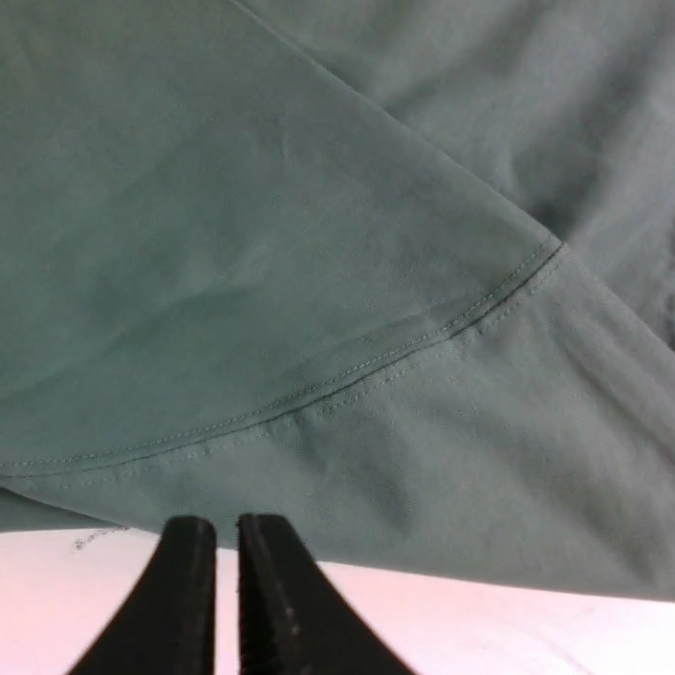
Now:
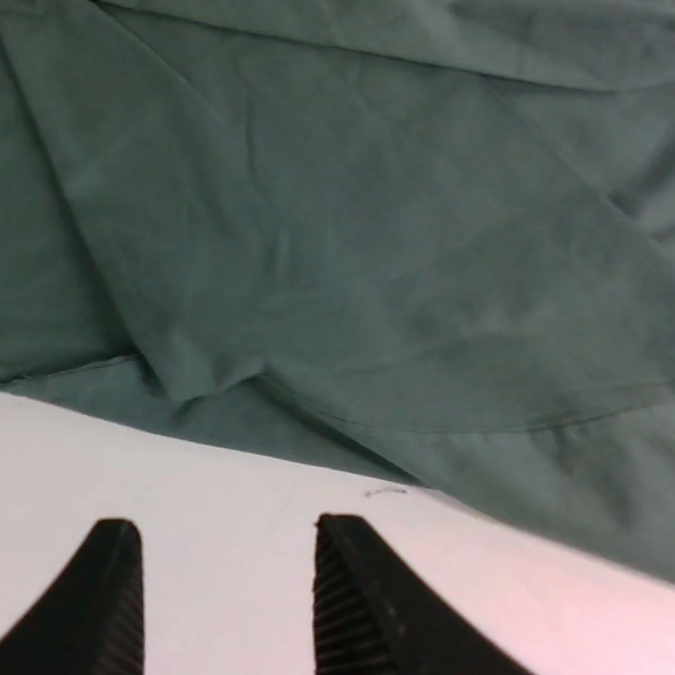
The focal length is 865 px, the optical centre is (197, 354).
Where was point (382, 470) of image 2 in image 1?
[83, 522]
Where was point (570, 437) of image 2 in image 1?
[320, 418]
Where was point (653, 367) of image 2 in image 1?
[411, 296]
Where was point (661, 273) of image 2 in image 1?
[400, 164]
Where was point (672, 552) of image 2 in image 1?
[474, 544]
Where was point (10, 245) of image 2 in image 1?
out of view
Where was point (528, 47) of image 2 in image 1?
out of view
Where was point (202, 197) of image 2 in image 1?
out of view
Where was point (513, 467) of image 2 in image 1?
[254, 477]
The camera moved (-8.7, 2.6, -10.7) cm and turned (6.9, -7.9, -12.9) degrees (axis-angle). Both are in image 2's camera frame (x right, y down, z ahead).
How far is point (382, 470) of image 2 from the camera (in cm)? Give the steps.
In image 1: (83, 522)
Lens distortion: small
With the camera's turn undone = (83, 522) rotated by (-6.9, 7.9, 12.9) degrees = (153, 613)
Parallax in x = 153 - 382 = -229 px
Pixels from centre = 153 - 197 = -44 px
Depth = (focal length * move right - pixels from centre * move ahead) / parallax = (865 * (-8.7) - (-44) * (-10.7)) / (-229) = (-7525.5 - 470.8) / (-229) = -7996.3 / (-229) = 34.9 cm
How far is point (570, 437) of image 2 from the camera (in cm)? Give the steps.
In image 1: (320, 418)
Lens distortion: small
With the camera's turn undone = (320, 418) rotated by (-6.9, 7.9, 12.9) degrees = (417, 568)
Parallax in x = 417 - 570 = -153 px
Pixels from centre = 417 - 197 = 220 px
Depth = (focal length * move right - pixels from centre * move ahead) / parallax = (865 * (-8.7) - 220 * (-10.7)) / (-153) = (-7525.5 - (-2354)) / (-153) = -5171.5 / (-153) = 33.8 cm
